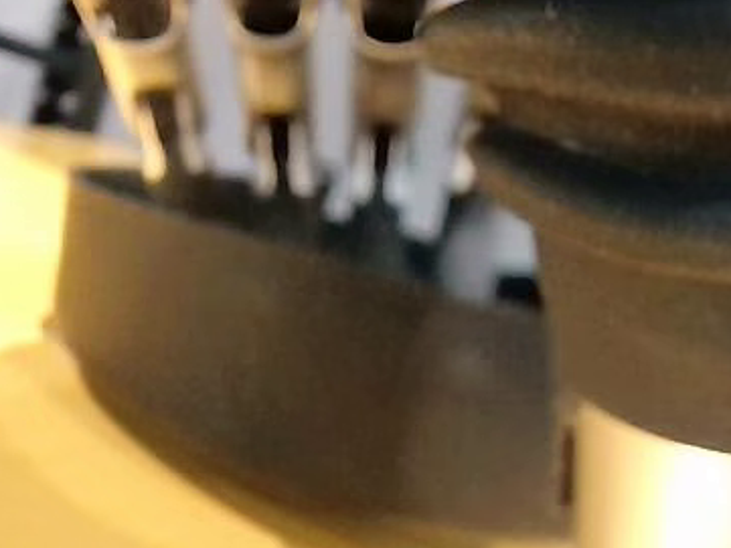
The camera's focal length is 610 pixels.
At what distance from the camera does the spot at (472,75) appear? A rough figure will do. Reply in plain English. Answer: The spot at (472,75) is at a depth of 5 centimetres.
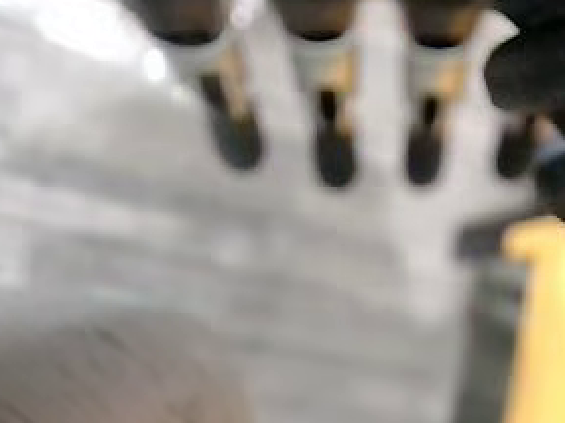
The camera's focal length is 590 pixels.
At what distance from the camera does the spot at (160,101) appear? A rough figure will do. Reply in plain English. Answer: The spot at (160,101) is at a depth of 60 centimetres.
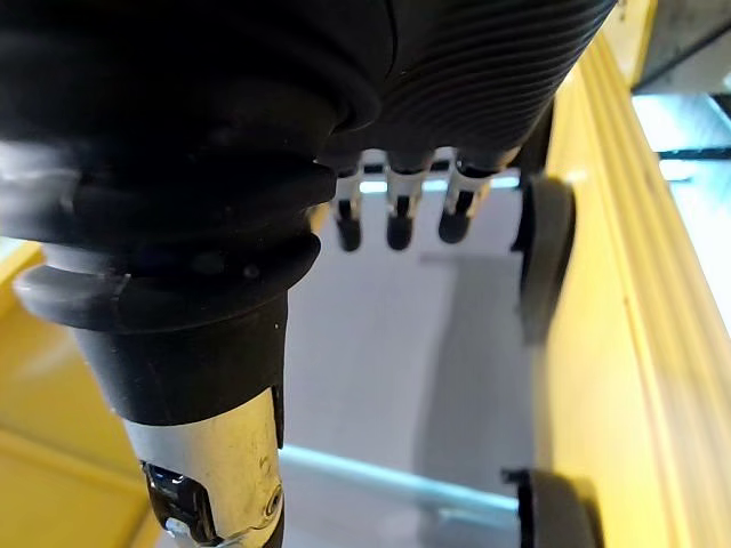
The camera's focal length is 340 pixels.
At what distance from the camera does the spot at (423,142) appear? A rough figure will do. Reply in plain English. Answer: The spot at (423,142) is at a depth of 10 centimetres.
